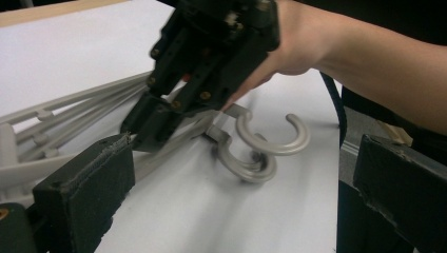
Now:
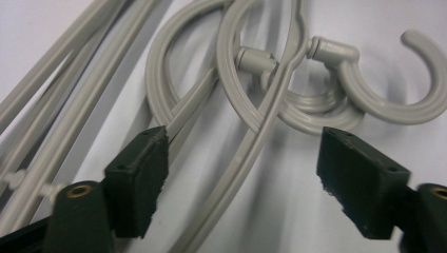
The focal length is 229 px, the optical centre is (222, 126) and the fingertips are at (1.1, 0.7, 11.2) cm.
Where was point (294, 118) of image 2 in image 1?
[236, 169]
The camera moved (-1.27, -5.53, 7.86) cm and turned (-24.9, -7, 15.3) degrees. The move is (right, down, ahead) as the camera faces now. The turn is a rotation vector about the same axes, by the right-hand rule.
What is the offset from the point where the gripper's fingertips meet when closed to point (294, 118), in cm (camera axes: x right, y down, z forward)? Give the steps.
In image 1: (236, 169)
Lens distortion: small
Corrected for the turn = (236, 169) rotated by (24.9, 7, -15.3) degrees = (263, 59)
Parallax in y = 59 - 118 = -59 px
Pixels from centre = 59 - 126 = -67 px
Depth = (focal length * move down - pixels from centre * move ahead) / parallax = (229 * (-5.53) - (-67) * 7.86) / (-59) = (-1266.37 - (-526.62)) / (-59) = -739.75 / (-59) = 12.5 cm
Right of the camera = (x - centre x) * depth / focal length = (294 - 222) * 12.5 / 229 = 3.9 cm
Down from the camera = (y - centre y) * depth / focal length = (118 - 126) * 12.5 / 229 = -0.4 cm
From the fingertips = (right, down, depth) - fingertips = (3.9, -0.4, 12.5) - (1.1, 0.7, 11.2) = (2.8, -1.1, 1.3) cm
Would closing now pinch that exact spot? no
